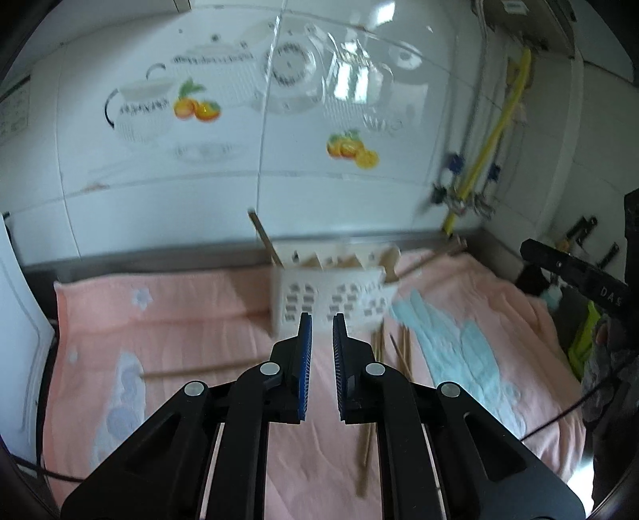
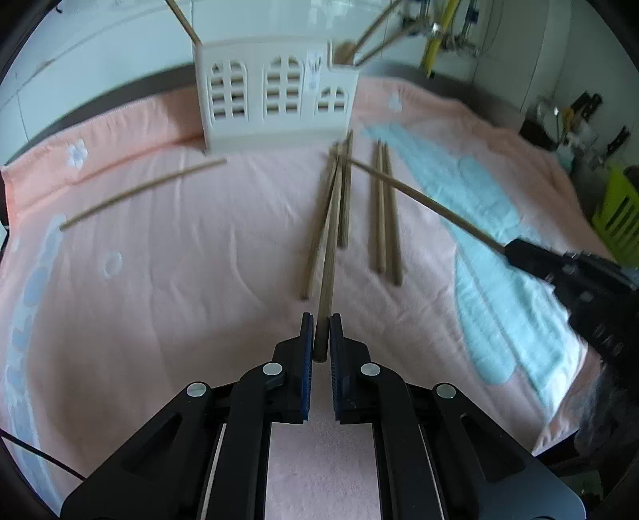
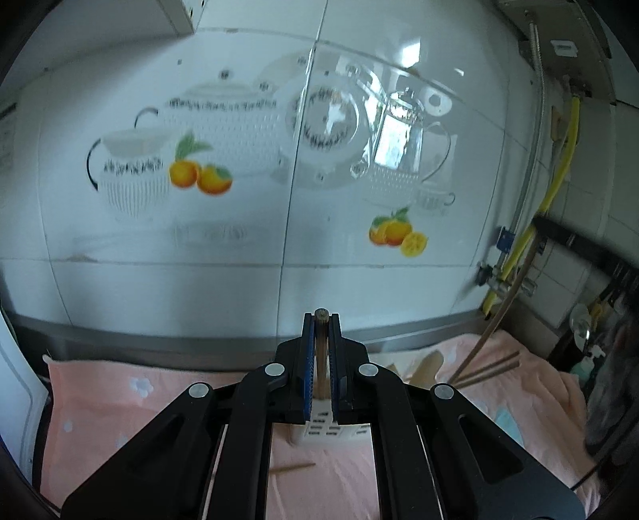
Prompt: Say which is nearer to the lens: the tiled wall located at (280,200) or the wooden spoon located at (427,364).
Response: It looks like the tiled wall is nearer.

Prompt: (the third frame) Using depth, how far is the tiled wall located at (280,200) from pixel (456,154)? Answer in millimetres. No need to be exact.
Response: About 242 mm apart.

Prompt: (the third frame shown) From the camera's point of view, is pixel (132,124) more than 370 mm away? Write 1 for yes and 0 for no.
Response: 0

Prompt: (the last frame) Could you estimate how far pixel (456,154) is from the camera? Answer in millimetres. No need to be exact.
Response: The depth is 278 mm.

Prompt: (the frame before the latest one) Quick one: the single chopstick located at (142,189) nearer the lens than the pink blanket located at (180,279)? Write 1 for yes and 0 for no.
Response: 0

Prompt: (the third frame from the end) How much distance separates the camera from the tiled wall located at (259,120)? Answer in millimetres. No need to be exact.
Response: About 288 mm.

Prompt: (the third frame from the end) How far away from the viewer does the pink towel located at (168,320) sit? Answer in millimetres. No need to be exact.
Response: 342 mm from the camera.

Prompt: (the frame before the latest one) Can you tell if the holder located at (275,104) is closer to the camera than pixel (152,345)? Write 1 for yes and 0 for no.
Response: 0

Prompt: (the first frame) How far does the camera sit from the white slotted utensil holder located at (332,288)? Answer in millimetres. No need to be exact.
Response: About 322 mm from the camera.

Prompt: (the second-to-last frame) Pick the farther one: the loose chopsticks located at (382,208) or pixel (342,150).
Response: Pixel (342,150) lies farther out.

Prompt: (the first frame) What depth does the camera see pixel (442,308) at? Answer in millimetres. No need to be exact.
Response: Approximately 489 mm.

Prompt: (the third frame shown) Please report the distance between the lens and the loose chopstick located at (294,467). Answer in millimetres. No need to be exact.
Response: It's roughly 235 mm from the lens.

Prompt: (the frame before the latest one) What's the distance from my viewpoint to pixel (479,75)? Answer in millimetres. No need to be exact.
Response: That's 412 mm.

